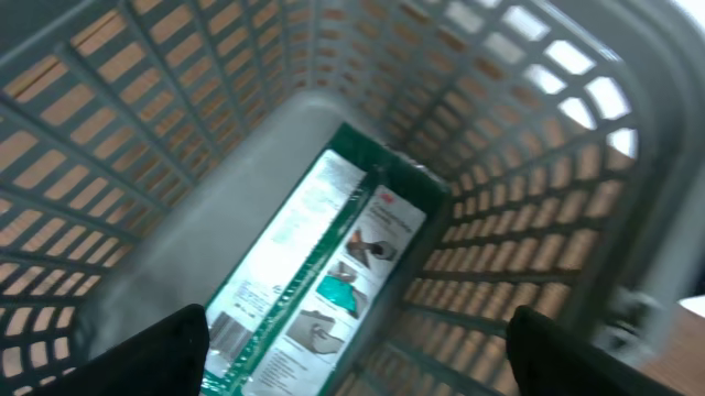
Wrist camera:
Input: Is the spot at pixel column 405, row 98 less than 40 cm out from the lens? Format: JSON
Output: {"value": true}
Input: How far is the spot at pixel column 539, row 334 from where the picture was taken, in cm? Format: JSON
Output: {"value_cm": 7.9}
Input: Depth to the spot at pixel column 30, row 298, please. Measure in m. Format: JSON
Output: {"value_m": 0.254}
